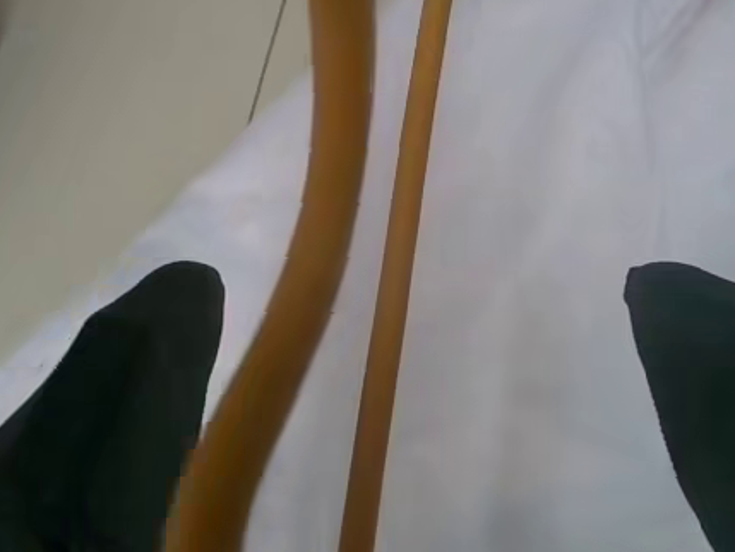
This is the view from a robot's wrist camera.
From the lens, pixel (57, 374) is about 7.1 cm away.
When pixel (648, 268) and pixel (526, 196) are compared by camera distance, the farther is pixel (526, 196).
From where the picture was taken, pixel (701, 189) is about 22.0 cm away.
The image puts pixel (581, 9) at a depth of 25.2 cm.
